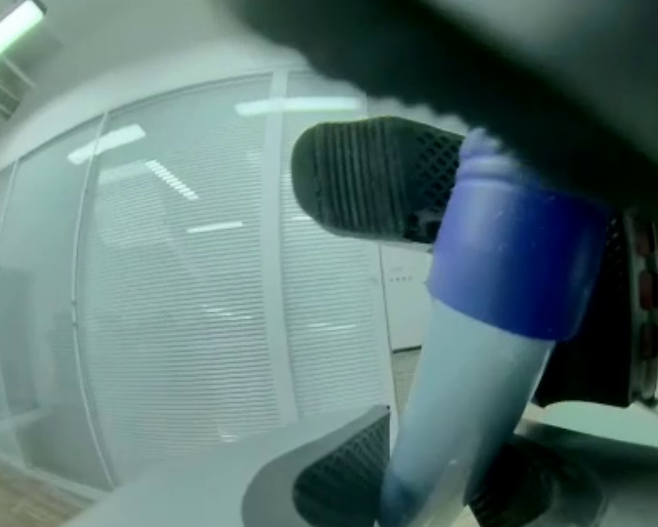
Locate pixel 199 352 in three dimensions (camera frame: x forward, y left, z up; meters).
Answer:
(1.161, 0.627, -0.399)

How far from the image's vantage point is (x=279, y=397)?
1.106 m

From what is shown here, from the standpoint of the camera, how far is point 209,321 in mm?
1180

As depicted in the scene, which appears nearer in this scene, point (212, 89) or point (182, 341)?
point (182, 341)

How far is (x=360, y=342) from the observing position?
3.679 ft

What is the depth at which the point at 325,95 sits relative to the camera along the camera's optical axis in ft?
4.391

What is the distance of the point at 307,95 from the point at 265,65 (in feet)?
1.243

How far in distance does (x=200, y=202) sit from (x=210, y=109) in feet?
1.911

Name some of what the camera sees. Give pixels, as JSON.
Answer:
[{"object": "pale shaft", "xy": [483, 356]}]

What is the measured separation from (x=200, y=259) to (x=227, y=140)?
0.627 meters

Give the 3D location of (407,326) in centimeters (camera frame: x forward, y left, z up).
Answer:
(112.2, -35.9, -29.7)

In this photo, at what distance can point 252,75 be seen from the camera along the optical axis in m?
1.387

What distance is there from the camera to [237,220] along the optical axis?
124.5 centimetres

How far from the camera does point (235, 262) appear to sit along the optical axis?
1.214 meters

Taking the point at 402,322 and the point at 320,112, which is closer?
the point at 402,322

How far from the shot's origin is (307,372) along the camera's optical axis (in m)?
1.116

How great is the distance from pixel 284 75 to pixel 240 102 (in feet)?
0.963
